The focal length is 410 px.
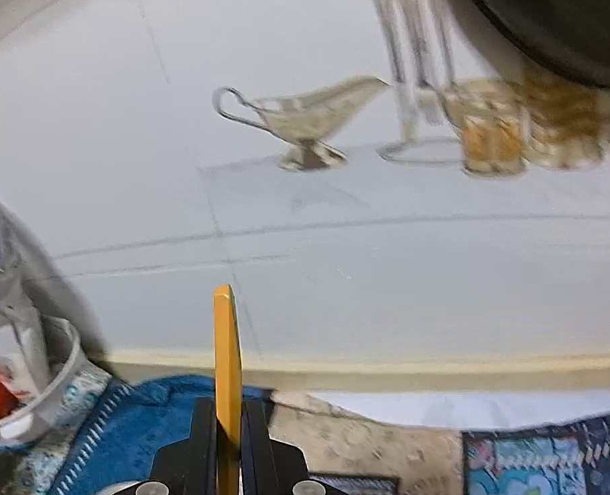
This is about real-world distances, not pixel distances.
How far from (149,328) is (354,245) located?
27.3 cm

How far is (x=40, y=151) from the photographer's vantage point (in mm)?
362

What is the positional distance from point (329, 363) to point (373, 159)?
223 mm

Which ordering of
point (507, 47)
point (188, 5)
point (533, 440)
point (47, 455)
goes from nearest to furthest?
point (507, 47), point (188, 5), point (533, 440), point (47, 455)

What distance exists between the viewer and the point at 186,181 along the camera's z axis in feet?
1.174

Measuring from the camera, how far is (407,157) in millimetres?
312

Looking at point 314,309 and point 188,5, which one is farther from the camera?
point 314,309

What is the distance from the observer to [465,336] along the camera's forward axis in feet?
1.255

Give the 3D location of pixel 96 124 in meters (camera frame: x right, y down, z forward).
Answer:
(-0.187, -0.122, 0.340)

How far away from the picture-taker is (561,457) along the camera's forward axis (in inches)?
12.24

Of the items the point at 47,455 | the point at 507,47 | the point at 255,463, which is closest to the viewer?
the point at 255,463

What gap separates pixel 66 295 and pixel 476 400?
507mm

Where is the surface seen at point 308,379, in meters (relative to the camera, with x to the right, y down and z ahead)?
(0.006, 0.140, 0.429)

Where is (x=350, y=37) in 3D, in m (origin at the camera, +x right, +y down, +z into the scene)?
(0.039, -0.152, 0.273)

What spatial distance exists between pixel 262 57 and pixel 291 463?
28.3 cm

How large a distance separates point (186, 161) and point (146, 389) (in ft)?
0.989

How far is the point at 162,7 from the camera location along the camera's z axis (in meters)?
0.276

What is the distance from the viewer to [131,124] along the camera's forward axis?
0.335m

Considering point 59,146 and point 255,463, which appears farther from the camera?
point 59,146

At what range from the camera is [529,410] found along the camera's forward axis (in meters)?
0.361

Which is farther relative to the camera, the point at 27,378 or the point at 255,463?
the point at 27,378

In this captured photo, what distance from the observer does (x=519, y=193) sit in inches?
12.01

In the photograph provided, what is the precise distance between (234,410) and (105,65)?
327 millimetres
